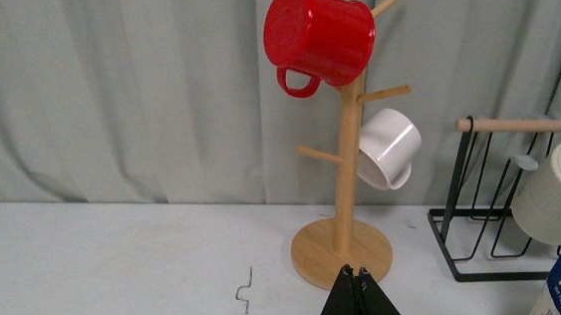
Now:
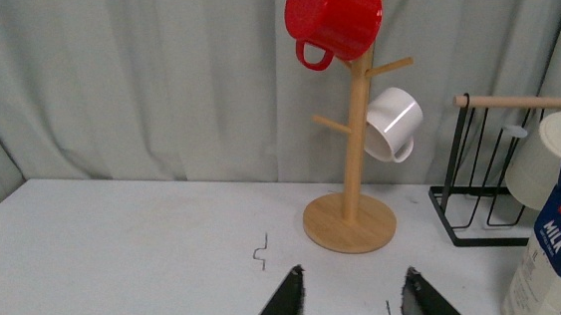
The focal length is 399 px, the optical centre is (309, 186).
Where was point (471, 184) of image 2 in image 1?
[474, 206]
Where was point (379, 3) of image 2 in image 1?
[371, 22]
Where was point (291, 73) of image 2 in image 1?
[276, 92]
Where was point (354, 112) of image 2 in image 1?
[345, 140]
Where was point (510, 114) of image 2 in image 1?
[517, 133]
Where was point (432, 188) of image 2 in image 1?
[432, 211]
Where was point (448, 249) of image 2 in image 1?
[449, 285]
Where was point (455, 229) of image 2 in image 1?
[457, 262]
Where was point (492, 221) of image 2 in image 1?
[497, 252]
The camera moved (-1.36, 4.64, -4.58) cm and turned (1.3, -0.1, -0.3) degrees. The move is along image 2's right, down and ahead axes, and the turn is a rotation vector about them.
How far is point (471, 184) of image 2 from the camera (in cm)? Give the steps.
Same point in image 1: (474, 206)
Lens distortion: small
Without the rotation = (474, 206) rotated by (-1.3, 0.1, 0.3) degrees = (475, 216)
Parallax in y = 216 − 184 = 32 px
Pixels from centre = 216 − 186 = 30 px
Depth = (focal length × move down − pixels from centre × move ahead) ÷ parallax = (399 × 4.64 − 30 × (-4.58)) ÷ 32 = (1851.36 − (-137.4)) ÷ 32 = 1988.76 ÷ 32 = 62.1 cm
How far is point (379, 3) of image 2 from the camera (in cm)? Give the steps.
Same point in image 1: (371, 22)
Lens distortion: small
Without the rotation = (371, 22) rotated by (-1.3, 0.1, 0.3) degrees = (372, 33)
Parallax in y = 33 − 3 = 30 px
Pixels from centre = 33 − 186 = -153 px
Depth = (focal length × move down − pixels from centre × move ahead) ÷ parallax = (399 × 4.64 − (-153) × (-4.58)) ÷ 30 = (1851.36 − 700.74) ÷ 30 = 1150.62 ÷ 30 = 38.4 cm
